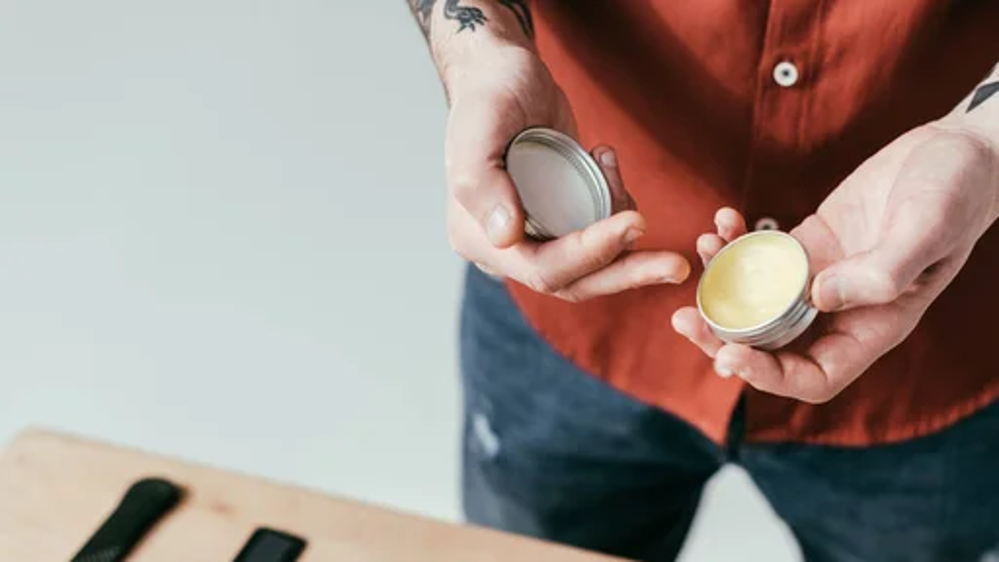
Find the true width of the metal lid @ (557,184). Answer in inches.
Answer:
roughly 2.4 in
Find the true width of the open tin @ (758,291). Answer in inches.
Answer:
roughly 2.6 in
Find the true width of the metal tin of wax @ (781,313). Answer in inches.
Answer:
roughly 2.4 in
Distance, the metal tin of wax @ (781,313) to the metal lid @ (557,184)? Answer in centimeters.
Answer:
roughly 14.4 cm
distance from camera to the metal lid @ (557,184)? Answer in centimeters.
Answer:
roughly 91.7 cm
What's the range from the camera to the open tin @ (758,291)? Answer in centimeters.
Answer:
roughly 92.1 cm
